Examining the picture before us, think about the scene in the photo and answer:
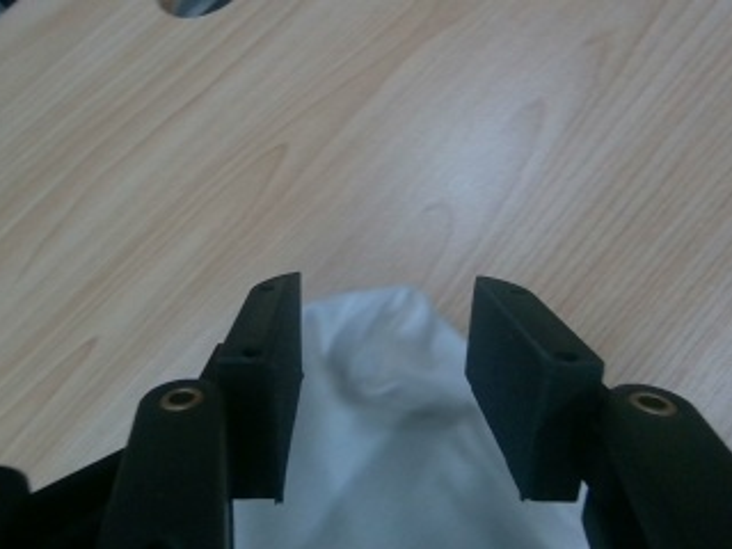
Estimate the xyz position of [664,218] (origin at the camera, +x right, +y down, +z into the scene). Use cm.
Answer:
(9.0, -1.7, 15.4)

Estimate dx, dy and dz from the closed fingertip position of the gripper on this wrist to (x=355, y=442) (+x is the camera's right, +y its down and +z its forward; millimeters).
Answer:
(-6, 37, 18)

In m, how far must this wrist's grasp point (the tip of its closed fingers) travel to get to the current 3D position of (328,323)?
0.046

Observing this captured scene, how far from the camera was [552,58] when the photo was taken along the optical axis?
181mm

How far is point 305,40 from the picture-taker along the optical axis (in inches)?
8.05

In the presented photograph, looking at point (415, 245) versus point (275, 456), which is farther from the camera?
point (415, 245)

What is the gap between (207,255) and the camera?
17.5cm

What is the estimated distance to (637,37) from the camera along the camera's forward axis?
178 millimetres

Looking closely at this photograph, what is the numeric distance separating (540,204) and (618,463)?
0.375 feet

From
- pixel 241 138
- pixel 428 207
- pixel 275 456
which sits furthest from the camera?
pixel 241 138

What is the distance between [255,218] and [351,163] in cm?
4.0

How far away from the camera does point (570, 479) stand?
76mm

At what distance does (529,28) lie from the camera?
18.7 cm

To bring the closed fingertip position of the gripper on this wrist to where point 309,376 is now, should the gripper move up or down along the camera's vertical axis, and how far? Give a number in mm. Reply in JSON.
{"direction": "down", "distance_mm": 23}

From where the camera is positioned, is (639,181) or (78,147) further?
(78,147)

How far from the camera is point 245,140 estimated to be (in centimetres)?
19.1

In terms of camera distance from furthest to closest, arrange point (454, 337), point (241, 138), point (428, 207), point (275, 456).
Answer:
point (241, 138)
point (428, 207)
point (454, 337)
point (275, 456)

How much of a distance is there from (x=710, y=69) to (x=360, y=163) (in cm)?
11.9

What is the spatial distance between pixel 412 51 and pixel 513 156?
6.1 centimetres

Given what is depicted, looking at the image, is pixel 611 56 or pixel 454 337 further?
pixel 611 56

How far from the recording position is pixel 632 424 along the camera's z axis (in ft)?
0.208

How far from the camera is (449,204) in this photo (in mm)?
167

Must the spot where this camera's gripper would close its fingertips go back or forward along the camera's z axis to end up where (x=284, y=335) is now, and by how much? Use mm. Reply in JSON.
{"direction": "back", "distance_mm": 25}

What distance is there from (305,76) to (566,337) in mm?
159

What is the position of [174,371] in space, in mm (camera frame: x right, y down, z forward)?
(-63, 32, 161)

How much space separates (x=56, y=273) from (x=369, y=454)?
139mm

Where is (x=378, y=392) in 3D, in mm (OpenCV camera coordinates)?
(3, 34, 145)
